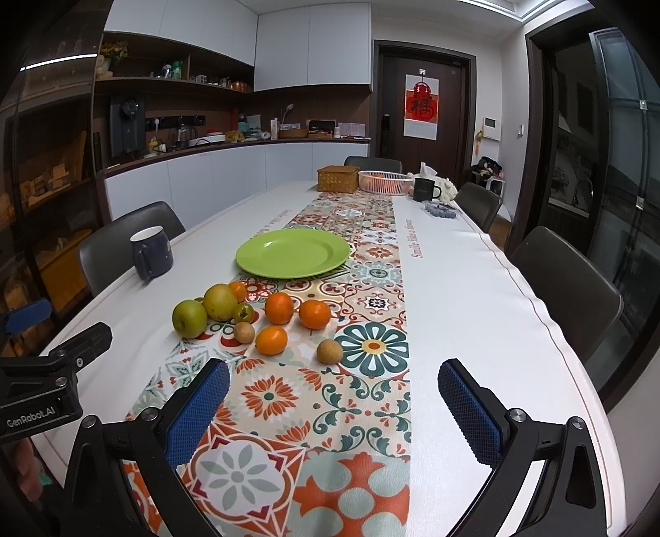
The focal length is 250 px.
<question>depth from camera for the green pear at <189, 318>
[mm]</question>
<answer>Around 275 mm.</answer>
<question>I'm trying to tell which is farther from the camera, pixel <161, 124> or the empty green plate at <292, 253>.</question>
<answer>Pixel <161, 124>.</answer>
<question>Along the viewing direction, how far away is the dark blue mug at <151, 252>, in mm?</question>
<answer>Around 397 mm.</answer>
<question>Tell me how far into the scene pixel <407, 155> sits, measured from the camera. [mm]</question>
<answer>Around 2215 mm.</answer>
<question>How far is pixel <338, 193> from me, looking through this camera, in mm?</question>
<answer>Around 1030 mm.</answer>
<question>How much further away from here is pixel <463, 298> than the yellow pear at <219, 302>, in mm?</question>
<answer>Around 83 mm.</answer>
